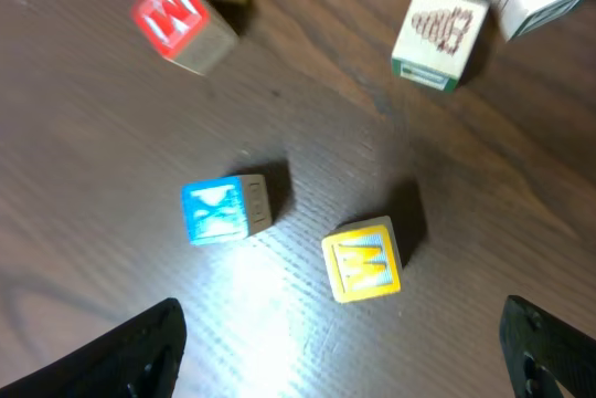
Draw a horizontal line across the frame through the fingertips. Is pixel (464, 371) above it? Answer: No.
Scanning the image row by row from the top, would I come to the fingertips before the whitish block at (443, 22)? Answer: No.
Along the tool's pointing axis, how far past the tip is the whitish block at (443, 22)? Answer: Around 8.6 centimeters forward.
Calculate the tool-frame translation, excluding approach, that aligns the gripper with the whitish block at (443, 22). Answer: Move the gripper 4.2 centimeters right and 7.5 centimeters up.
